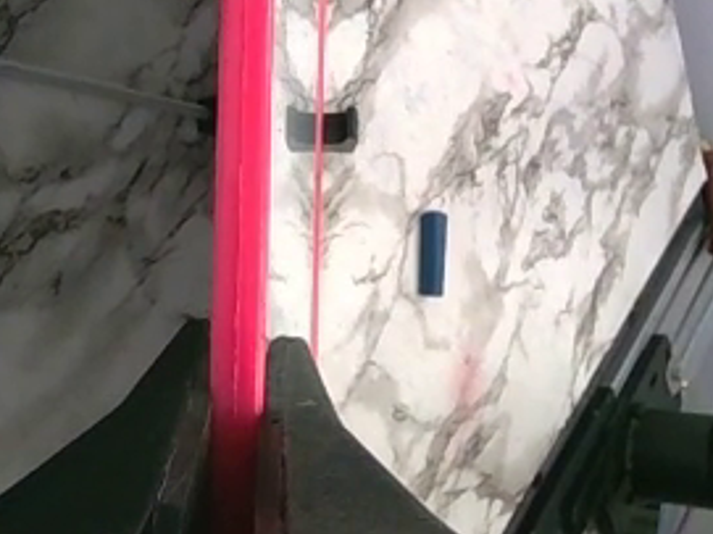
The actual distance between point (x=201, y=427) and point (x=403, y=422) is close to 41.0 centimeters.
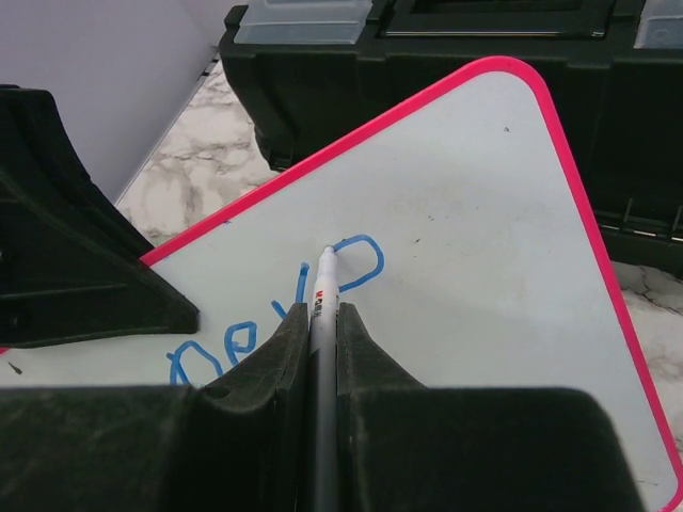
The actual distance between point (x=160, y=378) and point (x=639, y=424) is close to 24.9 centimeters.
